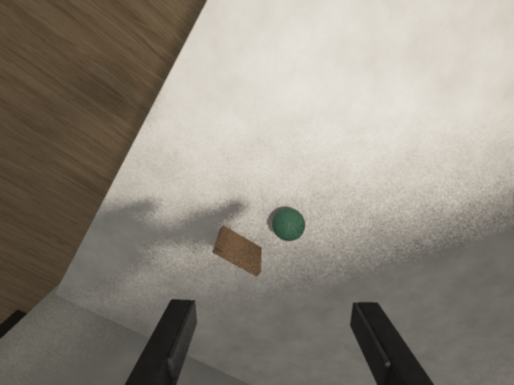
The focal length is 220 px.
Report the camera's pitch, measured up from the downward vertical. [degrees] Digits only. 26
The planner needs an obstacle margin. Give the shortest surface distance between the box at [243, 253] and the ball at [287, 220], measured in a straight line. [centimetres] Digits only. 5.9
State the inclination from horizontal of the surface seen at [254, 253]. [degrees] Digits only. 90
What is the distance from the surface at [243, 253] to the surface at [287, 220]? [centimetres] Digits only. 10.3
